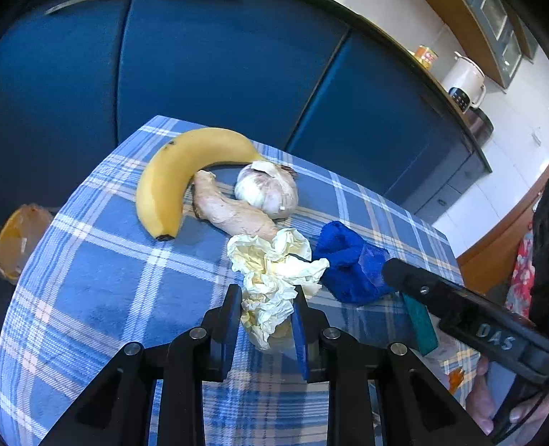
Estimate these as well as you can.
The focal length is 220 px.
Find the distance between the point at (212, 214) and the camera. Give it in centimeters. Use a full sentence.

The point at (212, 214) lies at roughly 15.6 centimetres from the camera.

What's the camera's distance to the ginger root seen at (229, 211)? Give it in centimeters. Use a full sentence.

The estimated depth of the ginger root seen at (229, 211) from the camera is 15.5 centimetres.

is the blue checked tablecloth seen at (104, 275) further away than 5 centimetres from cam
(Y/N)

Y

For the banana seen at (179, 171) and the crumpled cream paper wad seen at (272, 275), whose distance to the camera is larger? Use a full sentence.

Between the banana seen at (179, 171) and the crumpled cream paper wad seen at (272, 275), the one lying at greater depth is the banana.

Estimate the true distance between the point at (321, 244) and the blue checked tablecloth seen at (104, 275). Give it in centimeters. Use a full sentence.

The distance of the point at (321, 244) from the blue checked tablecloth seen at (104, 275) is about 16.1 centimetres.

